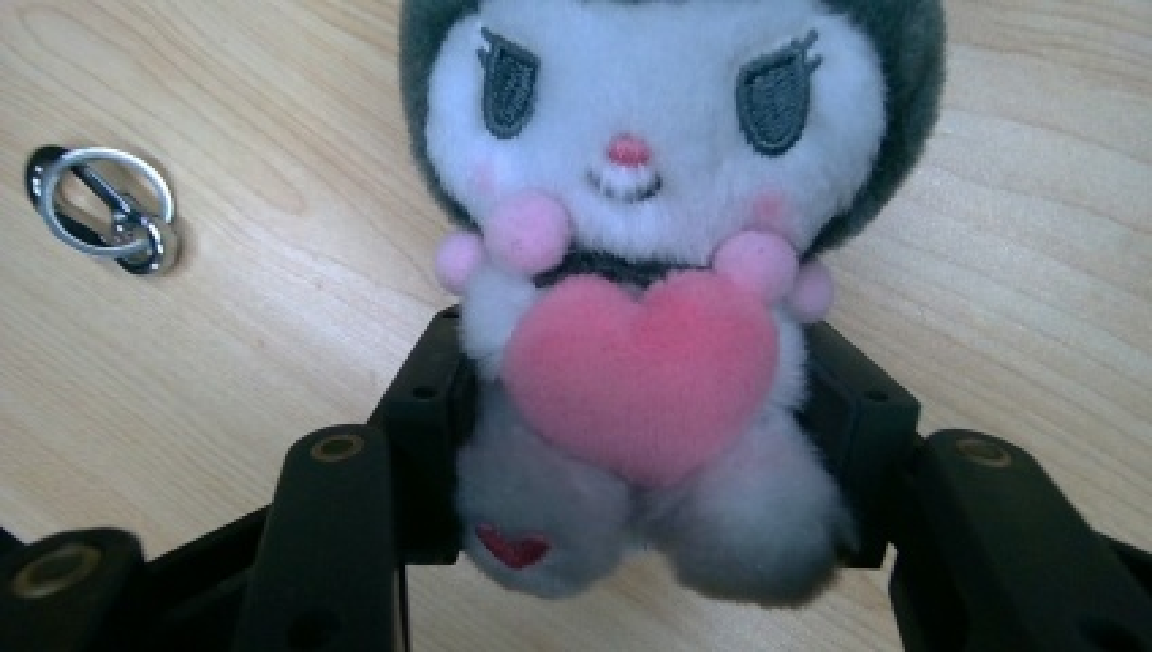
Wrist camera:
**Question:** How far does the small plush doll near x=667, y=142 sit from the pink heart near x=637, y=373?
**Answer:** 2.3 centimeters

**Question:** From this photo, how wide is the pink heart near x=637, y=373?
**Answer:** 2.4 centimeters

